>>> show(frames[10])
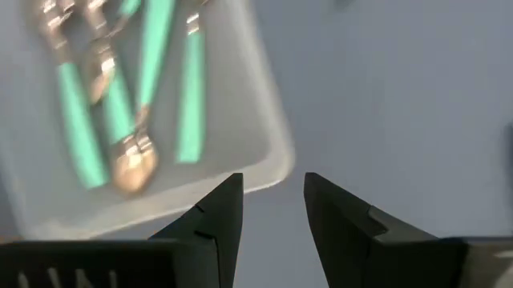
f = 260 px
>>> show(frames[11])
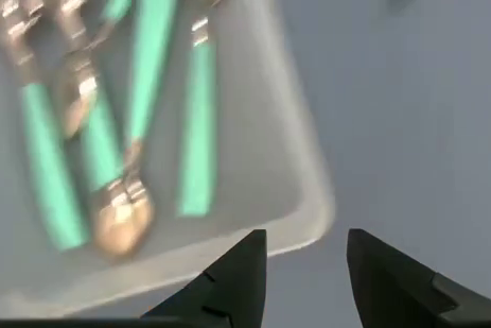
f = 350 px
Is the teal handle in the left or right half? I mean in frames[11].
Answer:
left
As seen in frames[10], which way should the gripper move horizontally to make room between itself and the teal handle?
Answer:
right
